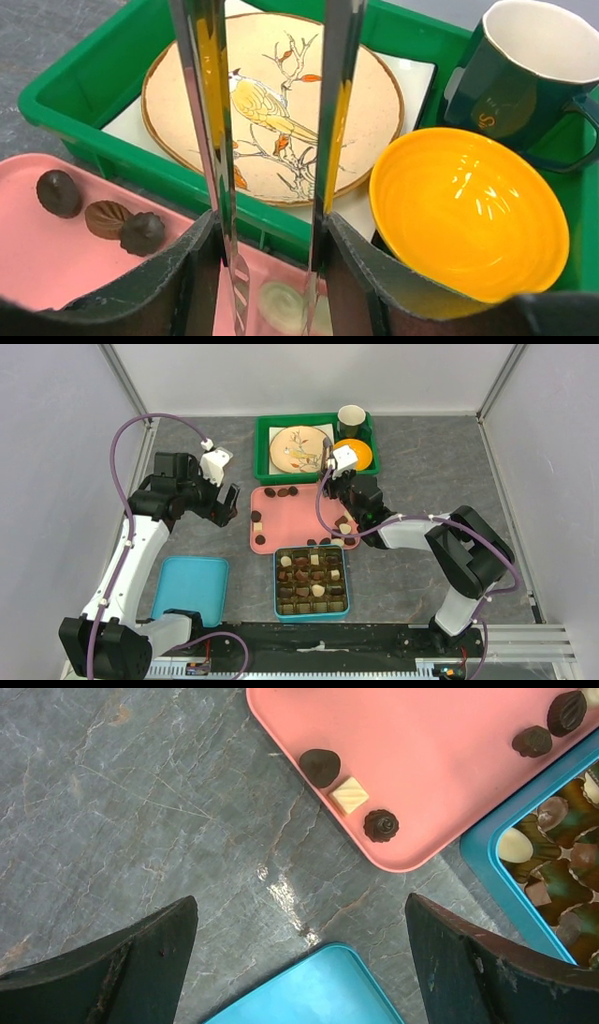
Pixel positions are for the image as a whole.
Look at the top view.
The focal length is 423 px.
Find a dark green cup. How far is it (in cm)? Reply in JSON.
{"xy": [528, 78], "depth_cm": 25.4}
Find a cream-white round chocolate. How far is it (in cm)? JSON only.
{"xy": [282, 306], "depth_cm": 25.6}
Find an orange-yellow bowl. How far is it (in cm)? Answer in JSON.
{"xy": [469, 212], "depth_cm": 28.8}
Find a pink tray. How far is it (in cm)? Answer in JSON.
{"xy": [0, 239], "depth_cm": 27.8}
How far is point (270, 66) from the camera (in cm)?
36.6
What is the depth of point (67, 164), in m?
0.302
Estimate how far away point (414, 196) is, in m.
0.290
